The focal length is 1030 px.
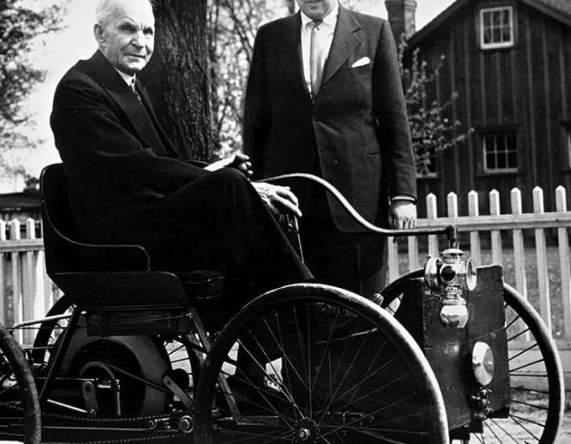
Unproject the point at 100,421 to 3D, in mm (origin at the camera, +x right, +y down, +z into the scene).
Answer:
(-608, 655, 3376)

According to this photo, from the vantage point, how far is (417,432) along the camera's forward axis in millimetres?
2864

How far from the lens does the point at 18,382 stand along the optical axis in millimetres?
3263

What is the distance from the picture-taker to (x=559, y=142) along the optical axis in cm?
2453

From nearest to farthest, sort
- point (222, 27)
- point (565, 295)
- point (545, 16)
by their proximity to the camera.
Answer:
point (565, 295) < point (222, 27) < point (545, 16)

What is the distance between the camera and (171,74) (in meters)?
7.05

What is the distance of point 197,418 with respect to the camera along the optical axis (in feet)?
10.1

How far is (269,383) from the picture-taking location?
127 inches

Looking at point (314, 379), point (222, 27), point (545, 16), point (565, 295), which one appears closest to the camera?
point (314, 379)

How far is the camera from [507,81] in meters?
24.8

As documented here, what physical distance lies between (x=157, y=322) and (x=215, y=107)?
4.33 m

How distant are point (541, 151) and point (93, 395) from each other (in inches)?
887

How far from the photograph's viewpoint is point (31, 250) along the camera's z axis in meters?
8.12

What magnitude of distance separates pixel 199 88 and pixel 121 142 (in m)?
3.83

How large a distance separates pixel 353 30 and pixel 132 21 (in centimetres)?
106

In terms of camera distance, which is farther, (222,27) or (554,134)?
(554,134)

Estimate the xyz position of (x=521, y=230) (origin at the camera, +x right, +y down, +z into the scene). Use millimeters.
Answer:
(1632, 57, 7218)

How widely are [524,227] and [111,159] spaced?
14.8ft

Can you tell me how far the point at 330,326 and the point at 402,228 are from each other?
1.20 metres

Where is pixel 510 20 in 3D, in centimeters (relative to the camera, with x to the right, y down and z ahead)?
(536, -480, 2481)

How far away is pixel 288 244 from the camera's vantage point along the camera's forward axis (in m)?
3.13

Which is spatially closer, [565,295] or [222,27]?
[565,295]
